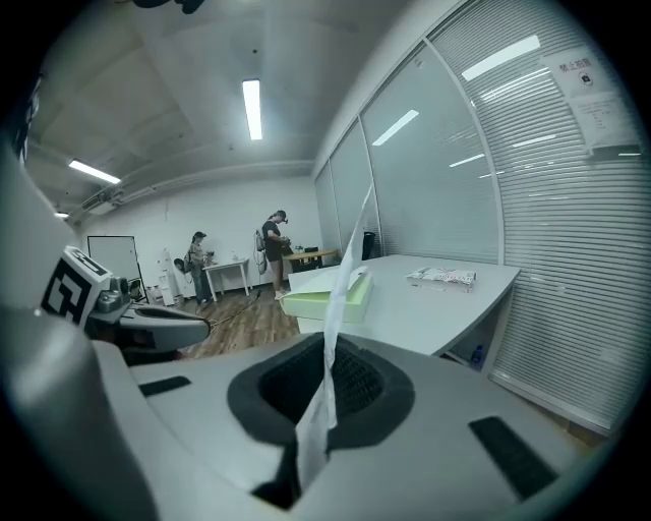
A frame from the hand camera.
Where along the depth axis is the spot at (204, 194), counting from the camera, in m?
2.915 meters

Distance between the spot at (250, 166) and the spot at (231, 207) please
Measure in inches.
40.5 inches

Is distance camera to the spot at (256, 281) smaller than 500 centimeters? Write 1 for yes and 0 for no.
1

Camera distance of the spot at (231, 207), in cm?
312.0 centimeters

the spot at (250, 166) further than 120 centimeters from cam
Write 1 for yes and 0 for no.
1

